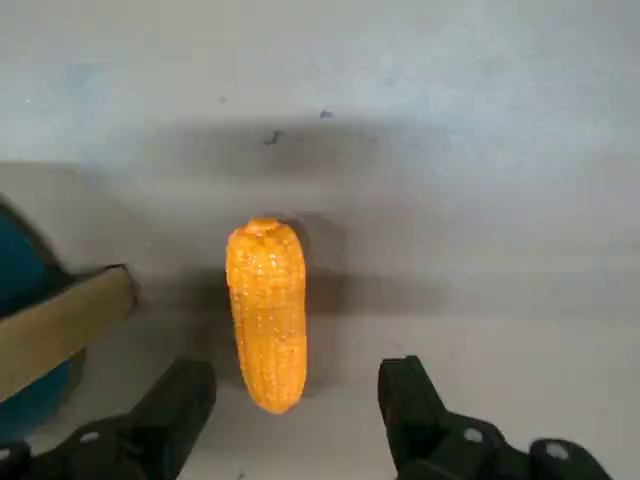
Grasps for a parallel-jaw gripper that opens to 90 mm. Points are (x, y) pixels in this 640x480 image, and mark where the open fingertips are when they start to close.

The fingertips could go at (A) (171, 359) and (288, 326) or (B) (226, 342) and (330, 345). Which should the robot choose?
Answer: B

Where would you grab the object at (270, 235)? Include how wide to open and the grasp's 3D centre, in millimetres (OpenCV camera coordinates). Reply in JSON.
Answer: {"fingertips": [[228, 313], [324, 318]], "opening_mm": 63, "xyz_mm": [-31, 46, 249]}

